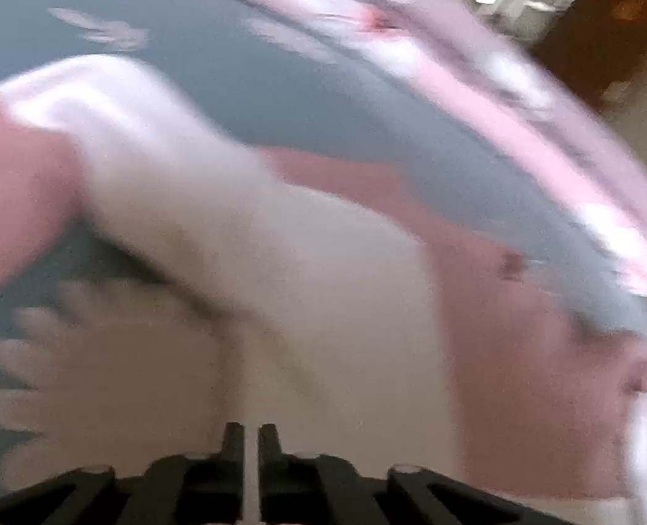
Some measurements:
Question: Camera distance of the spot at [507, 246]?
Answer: The camera is 0.540 metres from the spot at [507, 246].

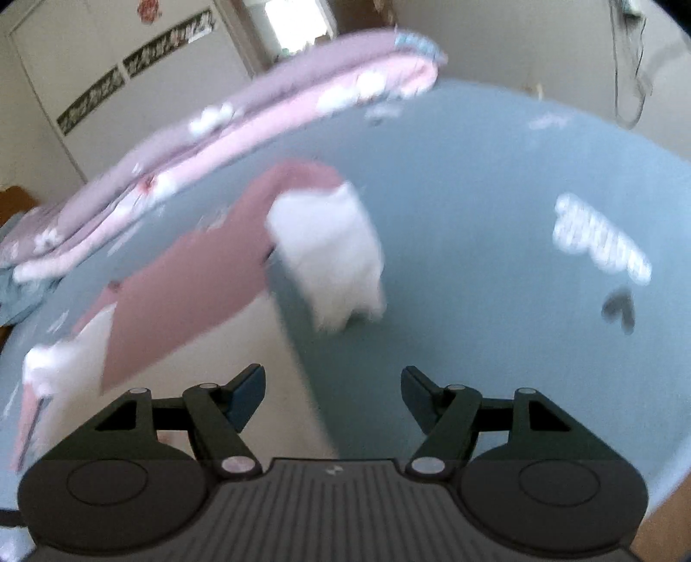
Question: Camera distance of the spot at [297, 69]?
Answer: The camera is 0.674 metres from the spot at [297, 69].

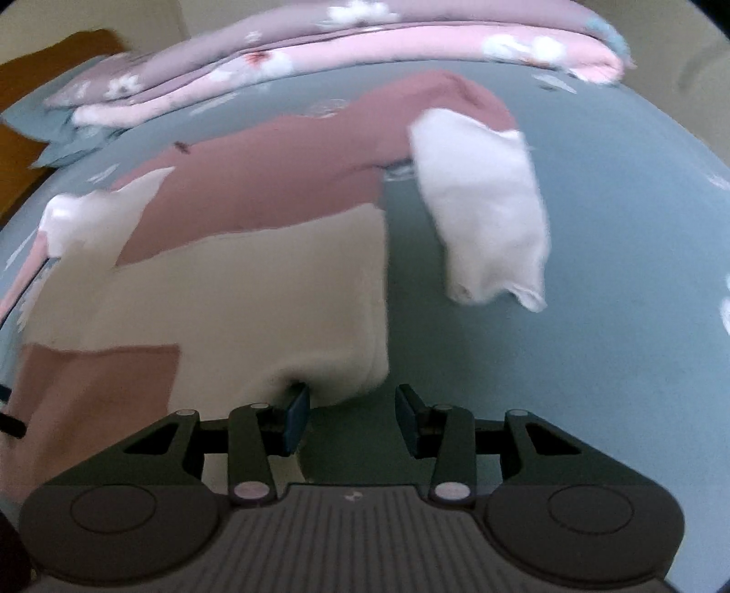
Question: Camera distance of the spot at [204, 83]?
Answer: The camera is 0.682 metres from the spot at [204, 83].

